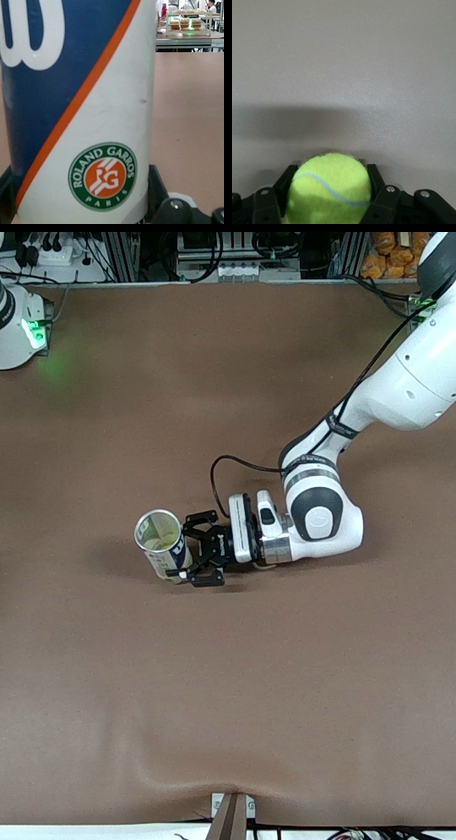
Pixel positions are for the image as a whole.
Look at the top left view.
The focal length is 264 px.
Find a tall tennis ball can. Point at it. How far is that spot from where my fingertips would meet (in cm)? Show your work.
Where the fingertips would meet: at (83, 184), depth ≈ 16.4 cm
Tall tennis ball can: at (78, 75), depth ≈ 9.4 cm
Ahead = object depth - fingertip depth = 9.4 - 16.4 = -7.0 cm
Right of the fingertips ≈ 0.3 cm
Down from the fingertips ≈ -6.6 cm
Distance = √(ahead² + right² + down²) = √((-7.0)² + 0.3² + (-6.6)²) = 9.6 cm
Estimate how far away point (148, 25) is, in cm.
10.1
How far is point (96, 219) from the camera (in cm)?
10.9
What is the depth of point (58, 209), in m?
0.11
